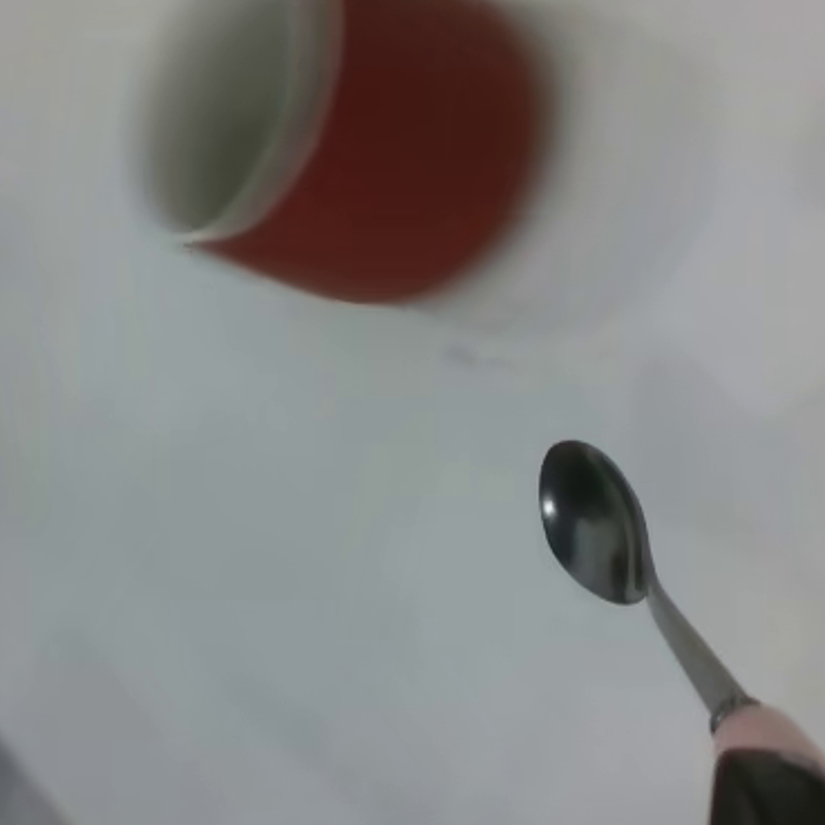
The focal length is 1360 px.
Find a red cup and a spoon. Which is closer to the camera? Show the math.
Red cup: at (343, 108), depth: about 33.0 cm
Spoon: at (591, 510), depth: about 22.3 cm
Depths: 22.3 < 33.0
Closer: spoon
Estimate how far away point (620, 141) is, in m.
0.372
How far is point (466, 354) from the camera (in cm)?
40.9
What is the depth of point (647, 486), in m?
0.357
